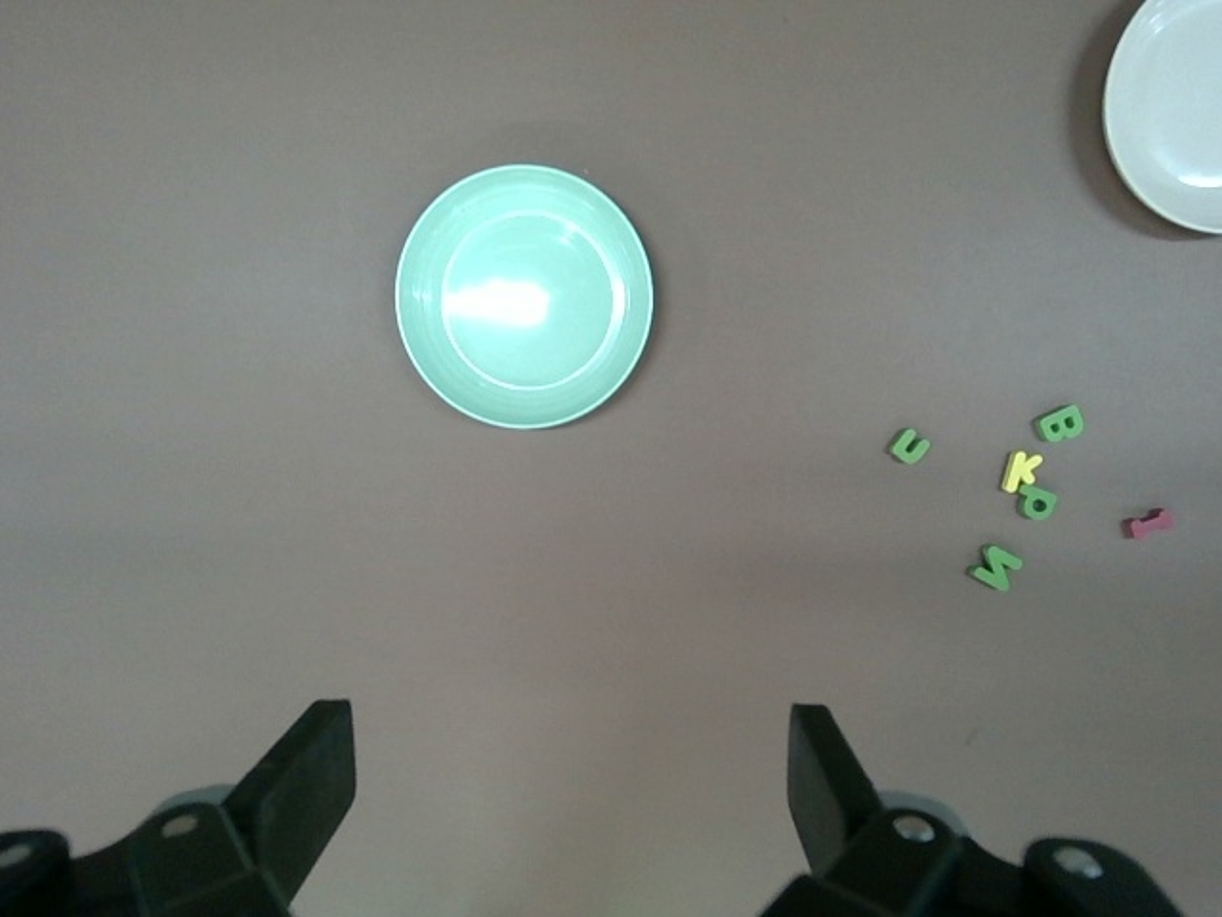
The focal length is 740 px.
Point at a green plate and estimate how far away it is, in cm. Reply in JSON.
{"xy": [524, 285], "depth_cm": 58.8}
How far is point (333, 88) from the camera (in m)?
0.573
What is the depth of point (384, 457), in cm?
61.1
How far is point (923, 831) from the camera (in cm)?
10.3
